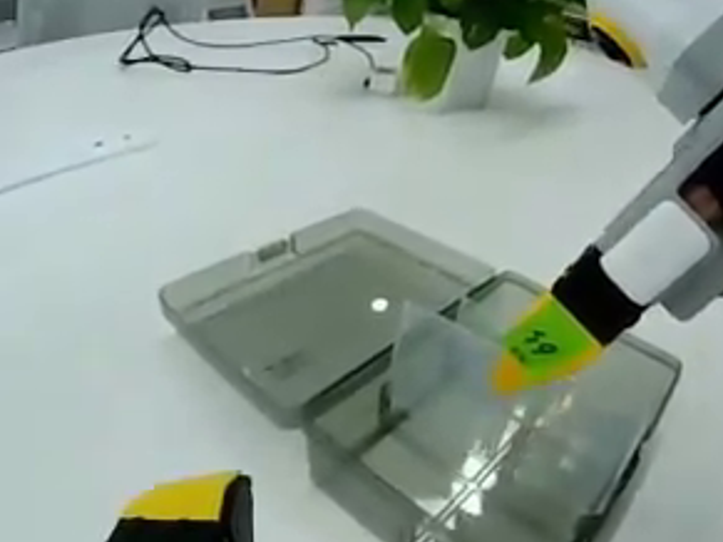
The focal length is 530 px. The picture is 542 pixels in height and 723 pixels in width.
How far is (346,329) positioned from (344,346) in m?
0.014

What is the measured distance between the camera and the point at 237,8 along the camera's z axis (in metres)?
2.693

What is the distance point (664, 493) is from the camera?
213 mm

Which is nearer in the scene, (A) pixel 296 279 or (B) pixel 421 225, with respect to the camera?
(A) pixel 296 279

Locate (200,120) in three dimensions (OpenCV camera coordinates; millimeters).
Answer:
(-188, -159, 550)

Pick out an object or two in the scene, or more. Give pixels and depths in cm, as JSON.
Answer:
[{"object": "box", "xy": [562, 463], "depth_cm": 23.1}]

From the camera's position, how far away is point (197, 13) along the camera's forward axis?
1.049 m

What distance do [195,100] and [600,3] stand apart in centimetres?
55.2

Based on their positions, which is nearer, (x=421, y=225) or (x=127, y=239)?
(x=127, y=239)

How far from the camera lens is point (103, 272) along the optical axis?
0.318m

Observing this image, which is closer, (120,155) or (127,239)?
(127,239)

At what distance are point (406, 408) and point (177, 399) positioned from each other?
0.377ft

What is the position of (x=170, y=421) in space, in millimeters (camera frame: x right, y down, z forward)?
(-97, 71, 236)

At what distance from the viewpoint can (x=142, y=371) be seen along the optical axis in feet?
0.846

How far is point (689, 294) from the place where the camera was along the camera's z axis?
5.39 inches

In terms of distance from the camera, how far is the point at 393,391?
23.9 centimetres

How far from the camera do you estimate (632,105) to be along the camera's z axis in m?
0.969

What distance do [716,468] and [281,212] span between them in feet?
1.140
